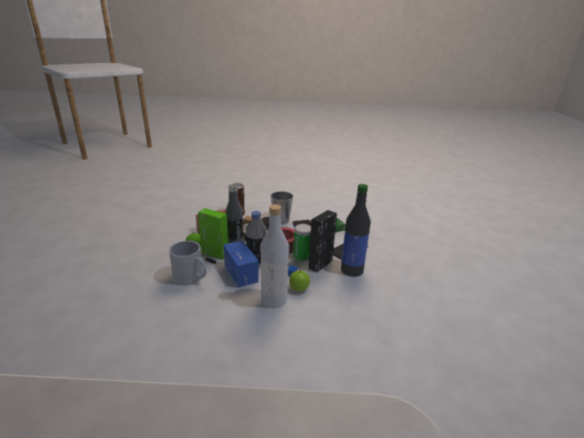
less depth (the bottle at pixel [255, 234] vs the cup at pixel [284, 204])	the bottle
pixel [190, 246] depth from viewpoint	1.2 meters
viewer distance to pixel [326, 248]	1.2 meters
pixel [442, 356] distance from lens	0.9 meters
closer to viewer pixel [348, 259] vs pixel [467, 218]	pixel [348, 259]
